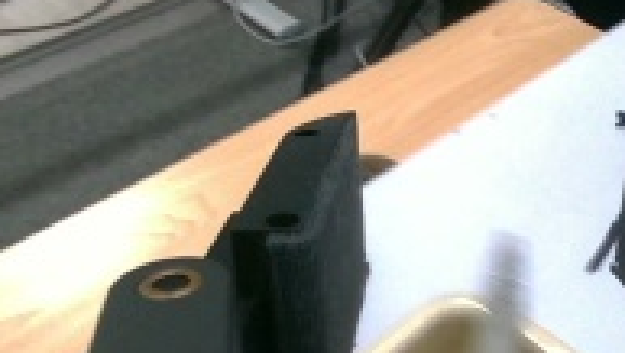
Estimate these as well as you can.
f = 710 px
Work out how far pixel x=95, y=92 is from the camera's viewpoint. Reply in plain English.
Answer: 1.57 m.
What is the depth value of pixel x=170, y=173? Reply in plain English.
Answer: 0.42 m or so.
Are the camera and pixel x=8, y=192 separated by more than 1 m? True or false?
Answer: true
